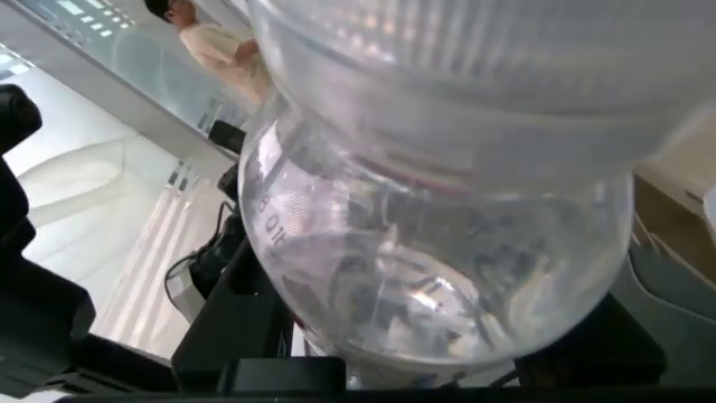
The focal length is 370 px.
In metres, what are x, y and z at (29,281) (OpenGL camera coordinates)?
(-0.211, -0.054, -0.232)

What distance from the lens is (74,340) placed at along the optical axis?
0.818 ft

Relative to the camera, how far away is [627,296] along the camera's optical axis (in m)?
1.048

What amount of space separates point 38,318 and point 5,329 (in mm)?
17

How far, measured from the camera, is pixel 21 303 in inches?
8.93

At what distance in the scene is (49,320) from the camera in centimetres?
23.6

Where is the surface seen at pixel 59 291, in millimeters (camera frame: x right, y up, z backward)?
(-201, -63, -244)

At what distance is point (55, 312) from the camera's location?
0.238 metres

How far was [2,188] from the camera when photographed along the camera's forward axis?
21.0cm

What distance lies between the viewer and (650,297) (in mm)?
1012

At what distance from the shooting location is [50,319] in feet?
0.776

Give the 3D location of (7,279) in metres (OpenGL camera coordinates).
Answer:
(-0.216, -0.050, -0.223)

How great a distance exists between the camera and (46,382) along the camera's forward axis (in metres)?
0.255
